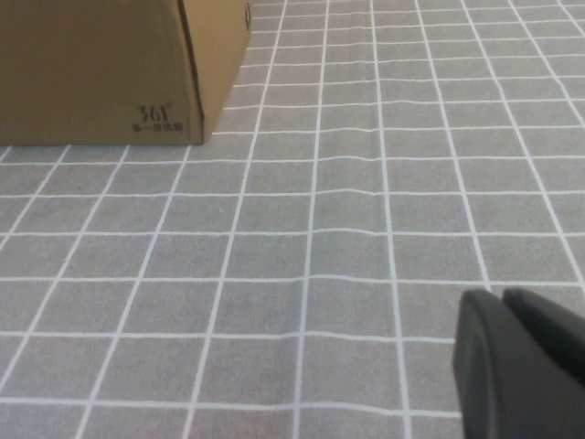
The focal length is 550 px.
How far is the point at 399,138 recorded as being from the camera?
40.8 centimetres

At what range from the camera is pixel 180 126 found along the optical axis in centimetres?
40.8

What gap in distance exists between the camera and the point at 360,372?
0.258m

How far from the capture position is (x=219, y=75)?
1.453 ft

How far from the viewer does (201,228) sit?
34.6 centimetres

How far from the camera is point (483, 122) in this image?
417 millimetres

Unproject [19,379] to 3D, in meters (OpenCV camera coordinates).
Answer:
(-0.129, 0.075, 0.271)

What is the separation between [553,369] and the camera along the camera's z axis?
70mm

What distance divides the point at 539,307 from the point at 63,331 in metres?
0.254

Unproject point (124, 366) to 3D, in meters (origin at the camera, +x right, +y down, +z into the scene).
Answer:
(-0.079, 0.069, 0.272)

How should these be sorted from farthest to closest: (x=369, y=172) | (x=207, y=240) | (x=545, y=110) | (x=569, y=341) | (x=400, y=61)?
(x=400, y=61) > (x=545, y=110) > (x=369, y=172) > (x=207, y=240) > (x=569, y=341)

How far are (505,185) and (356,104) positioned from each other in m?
0.144

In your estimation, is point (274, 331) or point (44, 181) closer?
point (274, 331)

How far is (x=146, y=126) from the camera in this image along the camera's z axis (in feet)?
1.347

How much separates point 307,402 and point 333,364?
2.3 centimetres

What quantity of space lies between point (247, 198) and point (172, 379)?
0.140m

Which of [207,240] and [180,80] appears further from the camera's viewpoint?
[180,80]

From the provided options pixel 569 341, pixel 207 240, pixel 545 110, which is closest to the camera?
pixel 569 341

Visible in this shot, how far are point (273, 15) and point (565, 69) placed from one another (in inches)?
11.96

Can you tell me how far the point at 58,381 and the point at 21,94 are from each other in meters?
0.232

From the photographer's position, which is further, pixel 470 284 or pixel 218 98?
pixel 218 98

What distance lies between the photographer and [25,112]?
1.354 ft

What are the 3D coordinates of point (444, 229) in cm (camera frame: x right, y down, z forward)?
(9.6, 0.2, 33.1)
